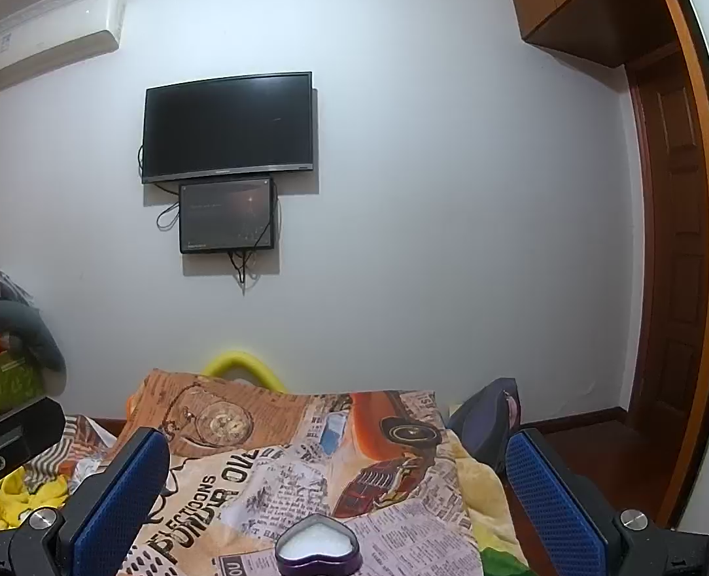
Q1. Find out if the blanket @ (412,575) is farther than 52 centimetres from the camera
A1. Nope

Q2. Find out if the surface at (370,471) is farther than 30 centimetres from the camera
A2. Yep

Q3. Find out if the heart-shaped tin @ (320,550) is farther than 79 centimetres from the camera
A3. Nope

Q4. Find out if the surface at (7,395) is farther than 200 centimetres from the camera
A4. Nope

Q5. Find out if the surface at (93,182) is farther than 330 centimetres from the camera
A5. Nope

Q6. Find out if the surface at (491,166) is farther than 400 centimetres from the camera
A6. Nope

